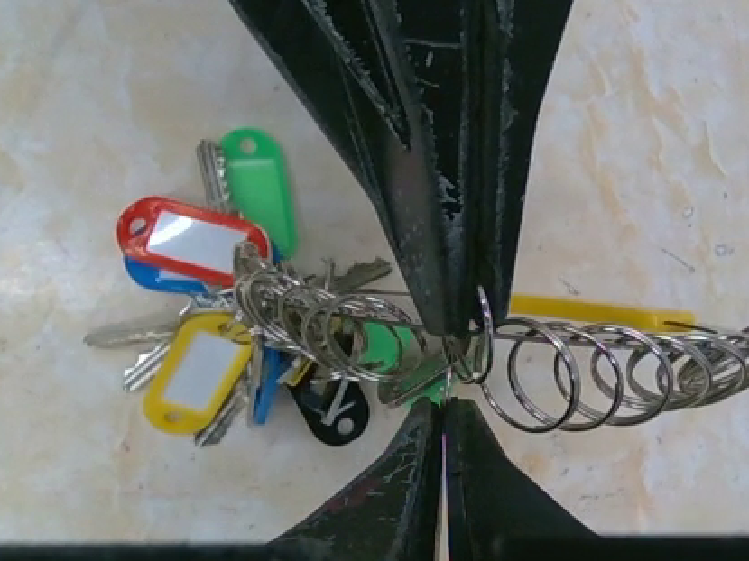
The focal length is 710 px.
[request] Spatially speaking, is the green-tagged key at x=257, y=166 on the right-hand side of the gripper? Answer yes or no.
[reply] no
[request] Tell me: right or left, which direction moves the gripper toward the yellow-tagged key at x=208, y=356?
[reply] left
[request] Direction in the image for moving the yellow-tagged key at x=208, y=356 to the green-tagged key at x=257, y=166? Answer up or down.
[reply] up
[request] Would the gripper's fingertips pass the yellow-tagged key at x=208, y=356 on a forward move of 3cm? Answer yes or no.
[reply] no
